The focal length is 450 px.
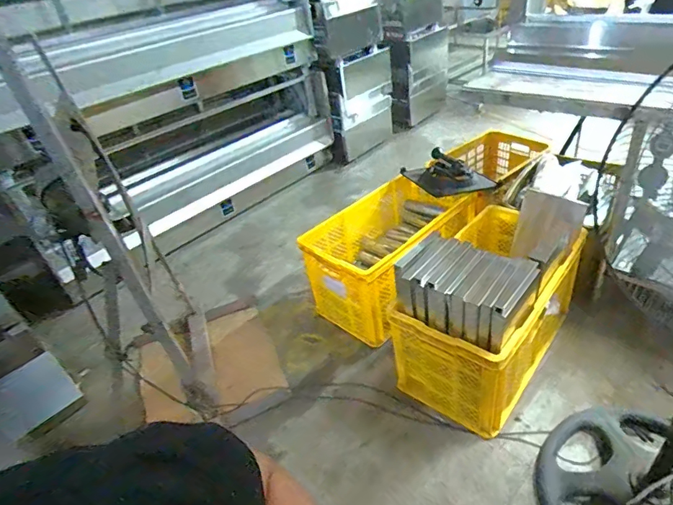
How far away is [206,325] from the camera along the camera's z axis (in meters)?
1.802

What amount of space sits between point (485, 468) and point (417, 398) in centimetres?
27.1

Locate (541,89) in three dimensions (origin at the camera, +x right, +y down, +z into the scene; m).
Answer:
(0.686, -0.544, 1.433)

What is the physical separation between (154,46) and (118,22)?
0.538 metres

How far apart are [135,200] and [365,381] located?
4.377 ft

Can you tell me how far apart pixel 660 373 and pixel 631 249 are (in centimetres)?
40.9

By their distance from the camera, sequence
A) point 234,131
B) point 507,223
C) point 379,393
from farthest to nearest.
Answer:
point 234,131
point 507,223
point 379,393

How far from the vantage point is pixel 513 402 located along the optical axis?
1.305m

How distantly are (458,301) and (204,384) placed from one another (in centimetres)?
94.2

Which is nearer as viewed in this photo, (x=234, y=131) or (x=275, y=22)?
(x=275, y=22)

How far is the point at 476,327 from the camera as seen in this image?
1055 mm

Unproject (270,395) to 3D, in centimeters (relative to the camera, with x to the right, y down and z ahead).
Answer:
(-21.1, 46.6, 147.9)

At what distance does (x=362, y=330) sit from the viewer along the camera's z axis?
5.088 ft

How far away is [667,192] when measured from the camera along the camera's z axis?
65.59 inches

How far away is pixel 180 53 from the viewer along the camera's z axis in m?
1.978

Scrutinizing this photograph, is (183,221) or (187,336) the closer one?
(187,336)

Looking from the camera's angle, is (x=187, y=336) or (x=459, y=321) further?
(x=187, y=336)

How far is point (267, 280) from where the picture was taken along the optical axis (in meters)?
2.084

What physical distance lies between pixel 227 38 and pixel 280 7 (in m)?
0.336

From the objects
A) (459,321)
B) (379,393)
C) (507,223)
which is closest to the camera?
(459,321)

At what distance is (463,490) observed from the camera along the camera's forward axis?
1.154 m

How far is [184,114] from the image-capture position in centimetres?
224.4

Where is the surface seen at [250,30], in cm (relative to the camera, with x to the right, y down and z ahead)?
(-41.3, -108.5, 222.7)
